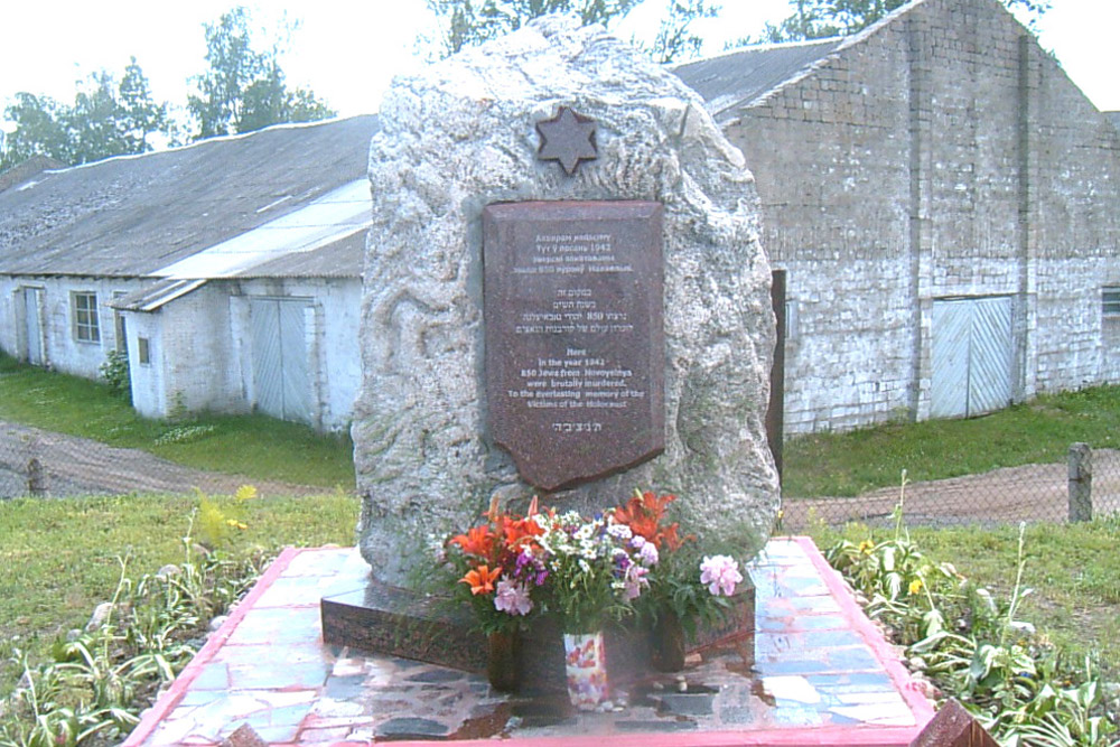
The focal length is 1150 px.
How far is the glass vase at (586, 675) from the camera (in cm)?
446.1
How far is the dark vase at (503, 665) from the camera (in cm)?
466.8
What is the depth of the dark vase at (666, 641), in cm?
480.1
